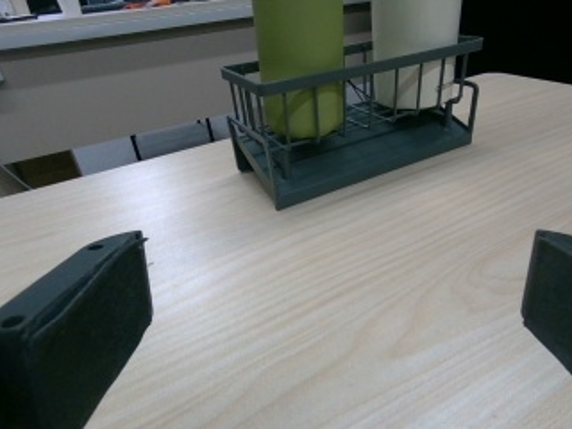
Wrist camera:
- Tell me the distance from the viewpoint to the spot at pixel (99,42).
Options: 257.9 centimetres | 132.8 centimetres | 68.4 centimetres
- 132.8 centimetres
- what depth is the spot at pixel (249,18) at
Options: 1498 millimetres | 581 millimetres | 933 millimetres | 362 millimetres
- 1498 millimetres
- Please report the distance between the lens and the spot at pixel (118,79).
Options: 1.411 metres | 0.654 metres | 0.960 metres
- 1.411 metres
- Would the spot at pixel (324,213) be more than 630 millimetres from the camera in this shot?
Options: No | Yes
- No
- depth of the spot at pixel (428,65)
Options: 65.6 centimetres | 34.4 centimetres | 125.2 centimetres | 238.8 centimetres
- 34.4 centimetres
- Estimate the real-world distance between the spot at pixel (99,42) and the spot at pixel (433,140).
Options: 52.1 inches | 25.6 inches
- 52.1 inches
